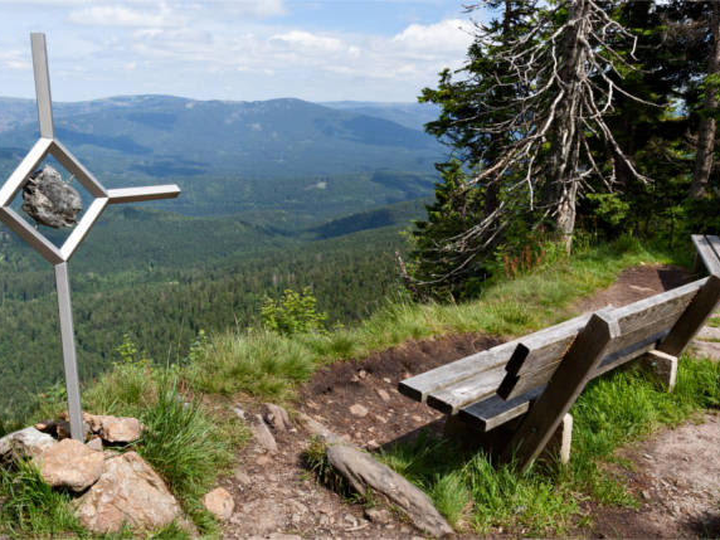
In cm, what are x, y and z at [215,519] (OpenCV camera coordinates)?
(-69, 119, 252)

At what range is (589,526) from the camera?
2.73m

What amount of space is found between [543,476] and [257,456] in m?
1.57

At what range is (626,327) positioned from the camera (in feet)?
9.78

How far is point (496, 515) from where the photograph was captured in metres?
2.71

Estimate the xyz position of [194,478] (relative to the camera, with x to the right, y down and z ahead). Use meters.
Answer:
(-0.86, 1.07, 2.71)

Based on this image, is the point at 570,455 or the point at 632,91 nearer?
the point at 570,455

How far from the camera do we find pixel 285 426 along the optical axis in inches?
138

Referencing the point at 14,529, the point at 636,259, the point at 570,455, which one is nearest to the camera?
the point at 14,529

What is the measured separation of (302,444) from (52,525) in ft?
5.00

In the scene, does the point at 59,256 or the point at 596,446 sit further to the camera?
the point at 596,446

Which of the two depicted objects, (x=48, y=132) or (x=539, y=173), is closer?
(x=48, y=132)

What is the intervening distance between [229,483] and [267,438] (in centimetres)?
50

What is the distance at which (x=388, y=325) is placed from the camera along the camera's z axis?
5286 millimetres

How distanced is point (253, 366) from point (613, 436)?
2.36 m

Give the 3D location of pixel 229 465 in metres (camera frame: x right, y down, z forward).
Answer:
(-0.74, 1.09, 2.96)

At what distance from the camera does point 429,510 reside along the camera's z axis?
2.63 metres

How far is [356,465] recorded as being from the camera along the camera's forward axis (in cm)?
284

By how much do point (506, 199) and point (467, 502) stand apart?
20.4 ft

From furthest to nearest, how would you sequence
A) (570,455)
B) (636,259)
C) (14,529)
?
(636,259) → (570,455) → (14,529)

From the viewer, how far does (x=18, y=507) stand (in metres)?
2.20

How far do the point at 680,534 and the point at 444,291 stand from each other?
823cm

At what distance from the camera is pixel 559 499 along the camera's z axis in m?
2.82
